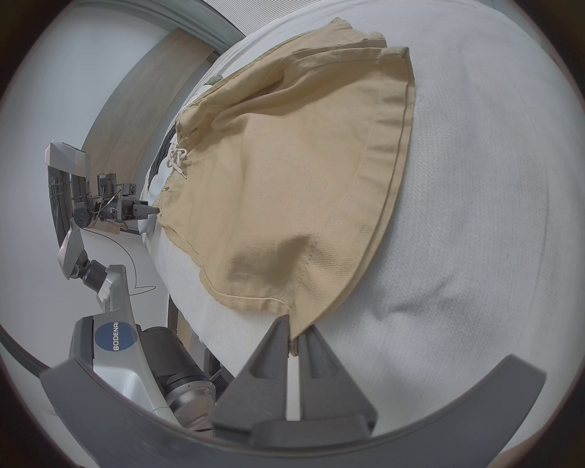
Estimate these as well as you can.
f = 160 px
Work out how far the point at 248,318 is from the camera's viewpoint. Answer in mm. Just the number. 122
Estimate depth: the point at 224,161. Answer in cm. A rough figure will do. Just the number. 19
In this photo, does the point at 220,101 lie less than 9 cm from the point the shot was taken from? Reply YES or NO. NO
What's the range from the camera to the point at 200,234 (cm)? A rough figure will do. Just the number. 18
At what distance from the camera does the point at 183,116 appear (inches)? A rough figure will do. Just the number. 9
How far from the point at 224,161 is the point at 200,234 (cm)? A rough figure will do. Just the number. 10
